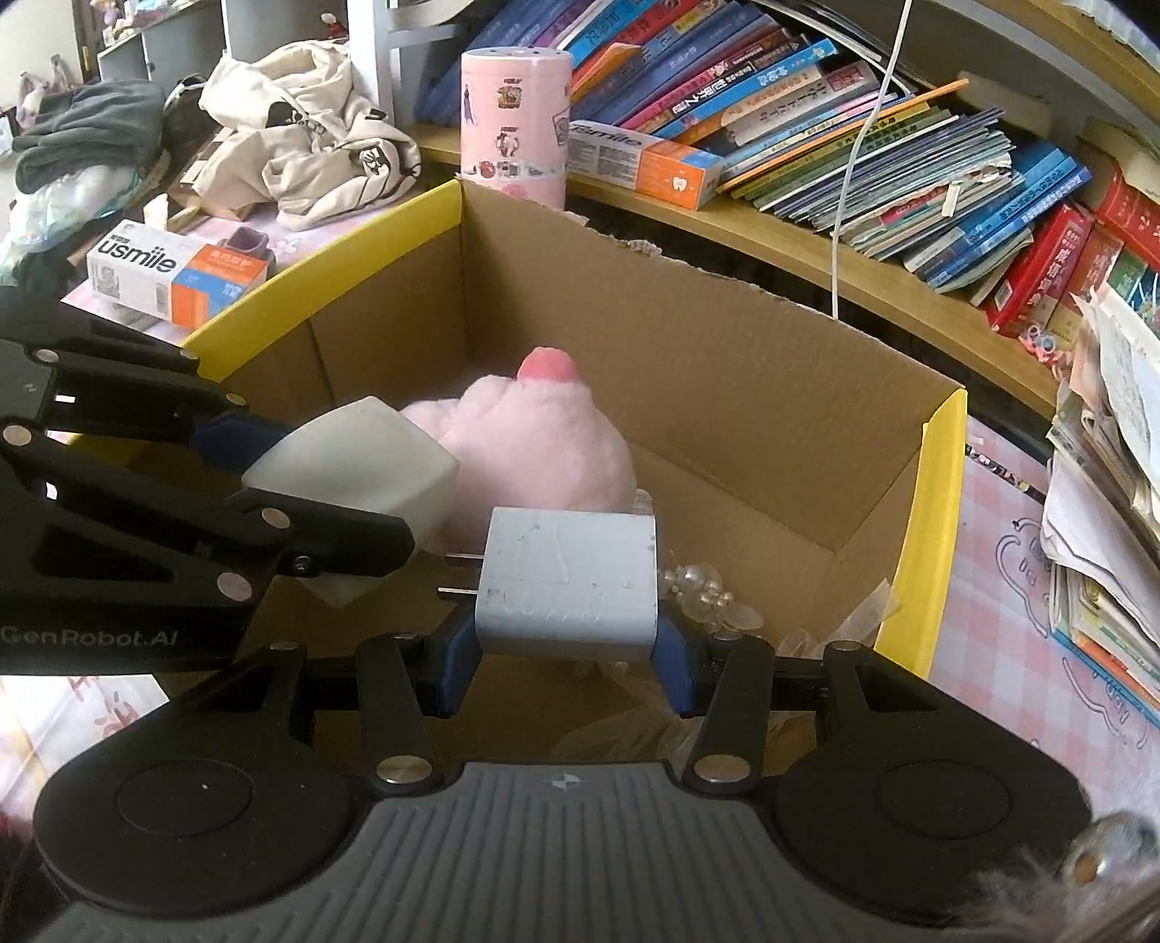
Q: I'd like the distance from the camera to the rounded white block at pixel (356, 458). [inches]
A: 5.7 in
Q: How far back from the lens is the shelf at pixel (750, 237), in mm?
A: 373 mm
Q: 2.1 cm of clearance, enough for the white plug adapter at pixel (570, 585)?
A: no
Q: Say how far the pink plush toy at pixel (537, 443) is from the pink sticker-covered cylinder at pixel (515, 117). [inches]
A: 10.7 in
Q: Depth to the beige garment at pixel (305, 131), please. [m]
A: 0.404 m
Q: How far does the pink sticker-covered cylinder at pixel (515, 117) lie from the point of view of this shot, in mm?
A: 311 mm
